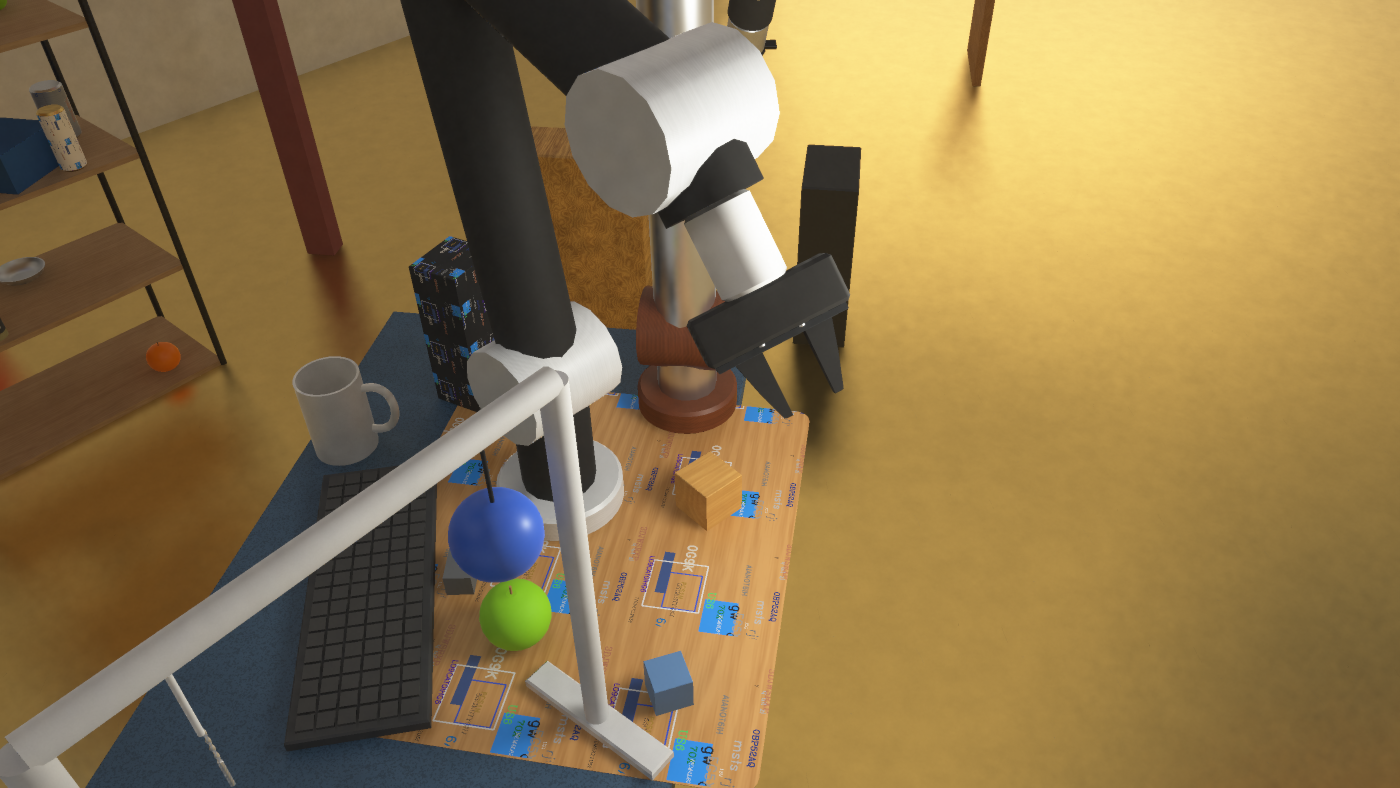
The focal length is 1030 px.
### So how far away from us is the mug @ (x=340, y=411) in this picture? Answer in inches. Just the number.
47

### Which is the far one, the box @ (x=451, y=317) or the keyboard @ (x=367, y=627)?
box

### Depth of the block @ (x=668, y=683) from the viewer? Answer in inches. Just the number.
37

### The spot at pixel (x=670, y=171) and the spot at pixel (x=1151, y=170): which is further from the camera?
spot at pixel (x=1151, y=170)

### Is the spot at pixel (x=956, y=401) less than 60 in out from the lens? (yes/no)
no

